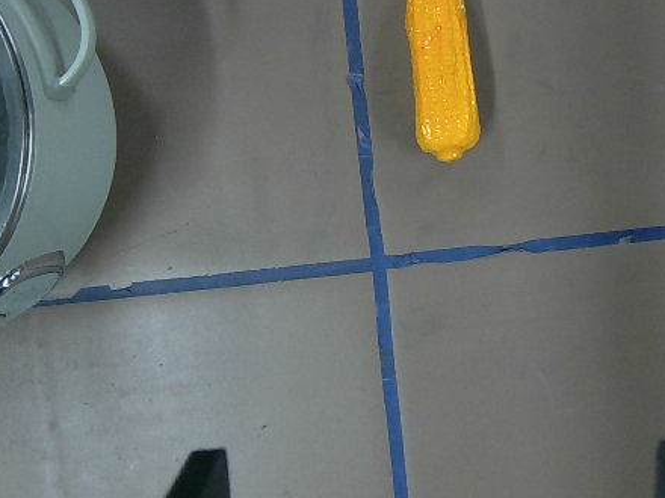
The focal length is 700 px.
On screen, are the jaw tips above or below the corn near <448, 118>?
below

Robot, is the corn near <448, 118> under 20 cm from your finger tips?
nope

